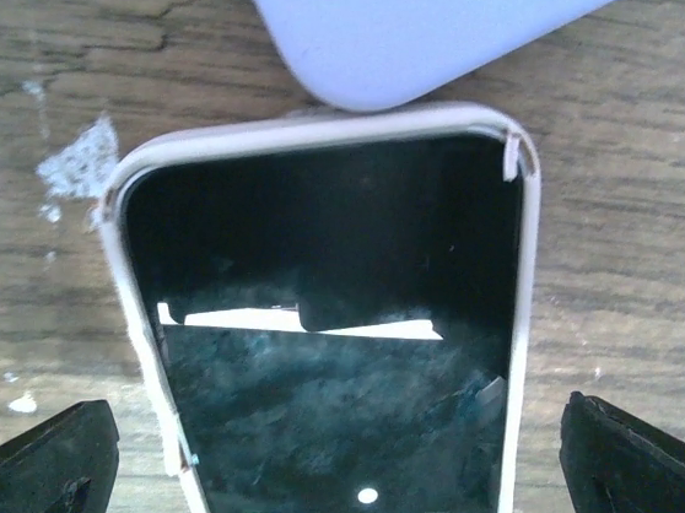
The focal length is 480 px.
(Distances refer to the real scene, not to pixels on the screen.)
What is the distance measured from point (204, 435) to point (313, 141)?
65 mm

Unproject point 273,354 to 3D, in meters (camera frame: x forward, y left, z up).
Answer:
(0.093, 0.013, -0.019)

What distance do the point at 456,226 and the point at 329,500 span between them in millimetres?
72

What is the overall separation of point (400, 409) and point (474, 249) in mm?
38

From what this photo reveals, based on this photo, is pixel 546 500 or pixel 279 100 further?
pixel 546 500

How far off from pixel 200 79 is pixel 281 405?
6.4 centimetres

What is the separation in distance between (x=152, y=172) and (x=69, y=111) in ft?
0.07

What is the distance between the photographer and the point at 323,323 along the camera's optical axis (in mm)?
91

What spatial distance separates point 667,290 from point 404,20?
0.09 meters

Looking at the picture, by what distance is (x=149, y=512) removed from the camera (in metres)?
0.12

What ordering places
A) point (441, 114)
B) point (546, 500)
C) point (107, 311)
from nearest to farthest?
point (441, 114), point (107, 311), point (546, 500)

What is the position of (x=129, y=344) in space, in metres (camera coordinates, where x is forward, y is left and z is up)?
(0.102, 0.046, -0.019)

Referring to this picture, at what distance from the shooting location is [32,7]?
0.242 feet

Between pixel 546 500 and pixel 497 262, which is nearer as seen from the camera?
pixel 497 262

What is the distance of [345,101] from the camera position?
0.07m

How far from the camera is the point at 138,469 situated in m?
0.12

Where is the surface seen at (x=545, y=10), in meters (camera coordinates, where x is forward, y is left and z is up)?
(0.070, -0.030, 0.036)

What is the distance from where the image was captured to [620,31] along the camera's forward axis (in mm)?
85

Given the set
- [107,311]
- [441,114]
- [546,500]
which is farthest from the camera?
[546,500]

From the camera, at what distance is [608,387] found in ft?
0.41

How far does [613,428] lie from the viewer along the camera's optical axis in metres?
0.08

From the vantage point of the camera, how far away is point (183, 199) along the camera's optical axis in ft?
0.26

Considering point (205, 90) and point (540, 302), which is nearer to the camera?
point (205, 90)
